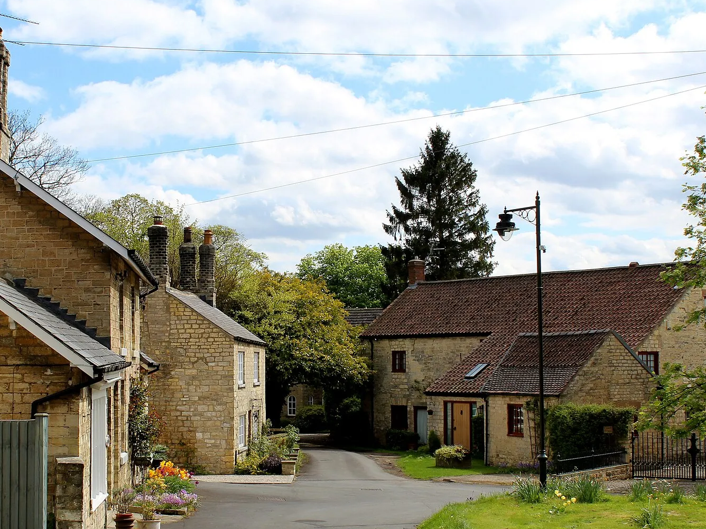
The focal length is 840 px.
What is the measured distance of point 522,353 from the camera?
3642cm

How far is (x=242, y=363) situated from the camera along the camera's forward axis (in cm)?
3316

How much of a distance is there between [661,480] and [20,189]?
20.0 metres

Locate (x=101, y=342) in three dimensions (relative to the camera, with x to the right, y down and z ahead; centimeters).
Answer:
(-559, 174, 1838)

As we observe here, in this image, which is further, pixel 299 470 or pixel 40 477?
pixel 299 470

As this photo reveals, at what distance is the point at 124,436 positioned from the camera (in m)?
20.7

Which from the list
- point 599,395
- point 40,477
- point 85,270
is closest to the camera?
point 40,477

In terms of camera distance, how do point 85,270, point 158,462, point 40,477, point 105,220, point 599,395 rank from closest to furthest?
point 40,477 < point 85,270 < point 158,462 < point 599,395 < point 105,220

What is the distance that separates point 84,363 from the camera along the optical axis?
1355 cm

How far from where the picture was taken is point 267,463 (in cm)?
3225

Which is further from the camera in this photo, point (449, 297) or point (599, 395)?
point (449, 297)

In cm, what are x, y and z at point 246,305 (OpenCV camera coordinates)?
(-583, 225, 4580)

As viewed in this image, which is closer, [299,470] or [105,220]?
[299,470]

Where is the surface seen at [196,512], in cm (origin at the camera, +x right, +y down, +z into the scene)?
(-385, 614, 2036)

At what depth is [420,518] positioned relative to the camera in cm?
2057

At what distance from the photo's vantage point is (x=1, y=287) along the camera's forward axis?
15.2 meters

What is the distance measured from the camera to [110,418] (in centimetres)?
1864

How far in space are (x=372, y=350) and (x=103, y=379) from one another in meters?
35.0

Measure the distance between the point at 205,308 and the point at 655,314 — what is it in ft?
67.0

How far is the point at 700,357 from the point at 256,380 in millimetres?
20084

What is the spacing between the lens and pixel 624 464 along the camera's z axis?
2913 centimetres

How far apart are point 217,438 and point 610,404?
15.0m

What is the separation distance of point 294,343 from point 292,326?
0.99 metres
